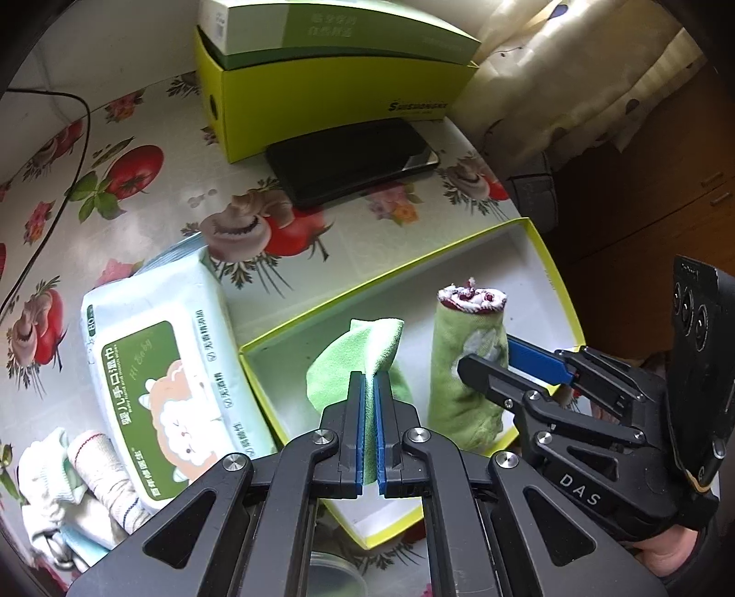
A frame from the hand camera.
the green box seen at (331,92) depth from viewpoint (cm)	18
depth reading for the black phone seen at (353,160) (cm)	23
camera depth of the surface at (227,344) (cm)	13
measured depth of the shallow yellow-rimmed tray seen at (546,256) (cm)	24
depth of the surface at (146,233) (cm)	17
